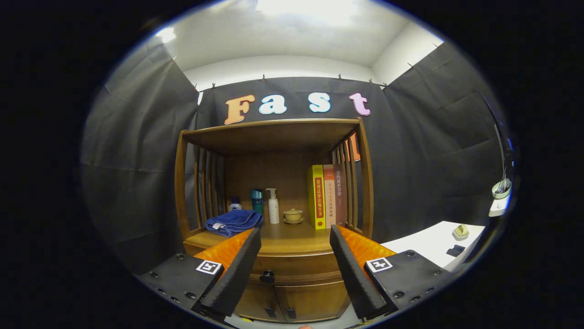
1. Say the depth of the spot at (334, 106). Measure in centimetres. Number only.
121.6
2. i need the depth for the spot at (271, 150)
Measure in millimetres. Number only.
670
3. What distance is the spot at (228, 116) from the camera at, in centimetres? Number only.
117.8
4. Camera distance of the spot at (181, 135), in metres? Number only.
0.382
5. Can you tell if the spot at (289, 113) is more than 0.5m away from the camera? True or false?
true
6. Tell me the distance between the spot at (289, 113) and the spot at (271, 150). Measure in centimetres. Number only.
68.9
